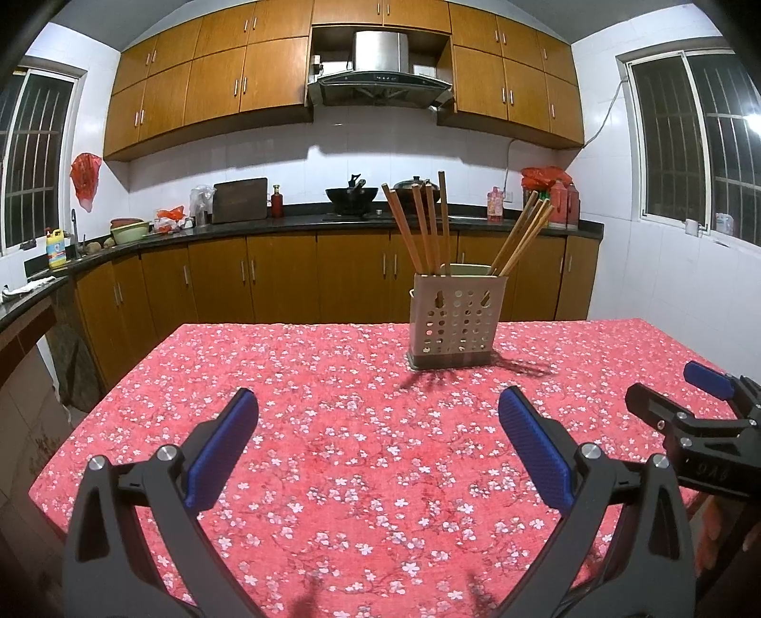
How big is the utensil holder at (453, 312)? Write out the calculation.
Real size ≈ 15.7 cm
Edge pixels: (455, 367), (459, 264)
Size in pixels = √((459 − 455)² + (367 − 264)²) = 103 px
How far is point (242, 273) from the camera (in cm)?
146.2
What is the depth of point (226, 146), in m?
1.686
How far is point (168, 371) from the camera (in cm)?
37.7
